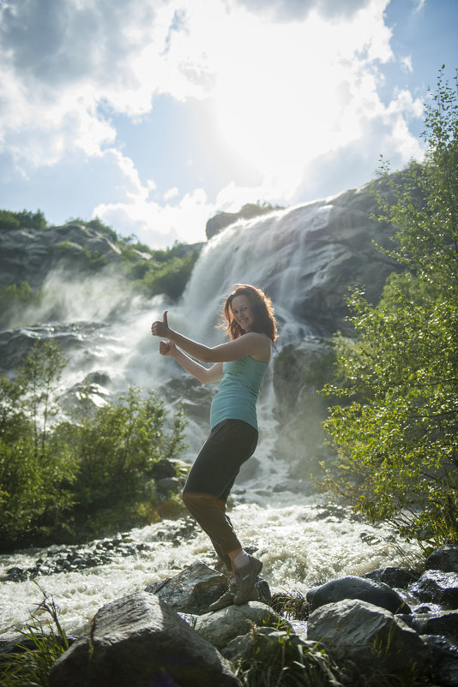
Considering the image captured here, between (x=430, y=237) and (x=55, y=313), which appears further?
(x=55, y=313)

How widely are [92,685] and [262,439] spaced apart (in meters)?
25.0

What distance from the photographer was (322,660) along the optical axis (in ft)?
8.49

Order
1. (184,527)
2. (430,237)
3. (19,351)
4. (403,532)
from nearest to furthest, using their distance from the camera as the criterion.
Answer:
(403,532) < (430,237) < (184,527) < (19,351)

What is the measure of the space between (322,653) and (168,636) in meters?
0.98

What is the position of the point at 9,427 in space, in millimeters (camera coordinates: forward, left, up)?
(12094, 6180, -2349)

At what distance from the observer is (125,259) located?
224 ft

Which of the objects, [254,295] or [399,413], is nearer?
[254,295]

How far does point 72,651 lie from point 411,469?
505cm

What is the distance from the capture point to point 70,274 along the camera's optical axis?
205 feet

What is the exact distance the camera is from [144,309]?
53.2 metres

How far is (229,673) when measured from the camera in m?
2.47

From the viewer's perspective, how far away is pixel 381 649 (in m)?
2.59

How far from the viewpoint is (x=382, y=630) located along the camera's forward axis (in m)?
2.69

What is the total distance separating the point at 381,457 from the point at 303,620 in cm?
277

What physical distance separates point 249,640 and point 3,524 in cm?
919

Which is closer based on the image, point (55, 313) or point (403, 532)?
point (403, 532)

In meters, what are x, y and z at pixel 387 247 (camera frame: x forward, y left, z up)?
(35.88, -13.19, 7.97)

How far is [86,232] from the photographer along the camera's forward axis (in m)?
72.7

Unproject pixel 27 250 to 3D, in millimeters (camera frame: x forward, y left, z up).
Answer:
(63969, 29886, 13828)

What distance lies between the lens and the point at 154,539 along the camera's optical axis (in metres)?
11.6

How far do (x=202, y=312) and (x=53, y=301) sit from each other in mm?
27266

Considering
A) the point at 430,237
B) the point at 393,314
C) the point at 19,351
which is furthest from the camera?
the point at 19,351
